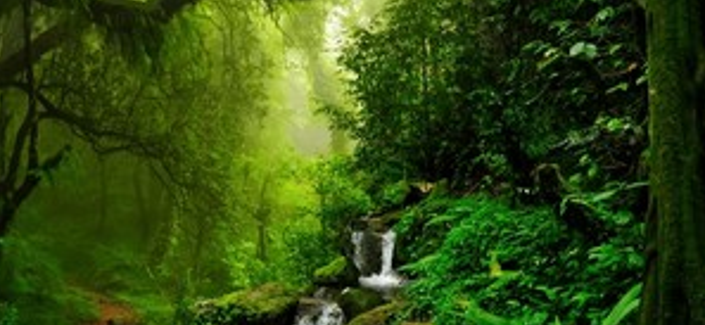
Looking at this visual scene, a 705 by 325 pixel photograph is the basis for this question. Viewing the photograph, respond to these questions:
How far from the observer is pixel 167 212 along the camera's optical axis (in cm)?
1432

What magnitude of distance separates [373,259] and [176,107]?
4.92 meters

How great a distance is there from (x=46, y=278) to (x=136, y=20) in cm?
405

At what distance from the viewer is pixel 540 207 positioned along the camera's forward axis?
19.9 ft

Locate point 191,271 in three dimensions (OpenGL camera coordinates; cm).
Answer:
(-294, -199, -1319)

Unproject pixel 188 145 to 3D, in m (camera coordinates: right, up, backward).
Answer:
(-2.53, 0.27, -11.28)

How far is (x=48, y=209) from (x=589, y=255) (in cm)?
1354

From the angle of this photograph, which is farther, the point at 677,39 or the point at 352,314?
the point at 352,314

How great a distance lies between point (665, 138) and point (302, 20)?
13.4 meters

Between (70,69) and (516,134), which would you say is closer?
(516,134)

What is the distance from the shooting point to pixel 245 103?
550 inches

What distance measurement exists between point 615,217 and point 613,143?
89 cm

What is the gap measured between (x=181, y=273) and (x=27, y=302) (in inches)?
201

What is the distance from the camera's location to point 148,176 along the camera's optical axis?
16262 millimetres

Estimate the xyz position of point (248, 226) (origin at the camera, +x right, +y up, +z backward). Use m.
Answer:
(-1.97, -1.20, -13.83)

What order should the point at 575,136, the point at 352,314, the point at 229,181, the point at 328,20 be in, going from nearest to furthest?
the point at 575,136 < the point at 352,314 < the point at 229,181 < the point at 328,20

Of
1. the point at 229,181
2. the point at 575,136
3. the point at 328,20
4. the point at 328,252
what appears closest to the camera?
the point at 575,136

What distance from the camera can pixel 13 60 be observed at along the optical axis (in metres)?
9.59

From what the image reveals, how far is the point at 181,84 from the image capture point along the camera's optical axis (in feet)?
39.2

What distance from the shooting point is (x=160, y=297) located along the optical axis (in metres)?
12.8

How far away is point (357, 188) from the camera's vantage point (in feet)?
34.2

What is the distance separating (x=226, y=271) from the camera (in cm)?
1485

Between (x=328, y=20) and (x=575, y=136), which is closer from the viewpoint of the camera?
(x=575, y=136)
